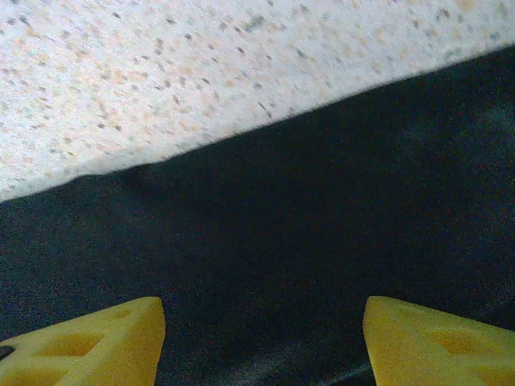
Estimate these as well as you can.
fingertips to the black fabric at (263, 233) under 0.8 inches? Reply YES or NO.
NO
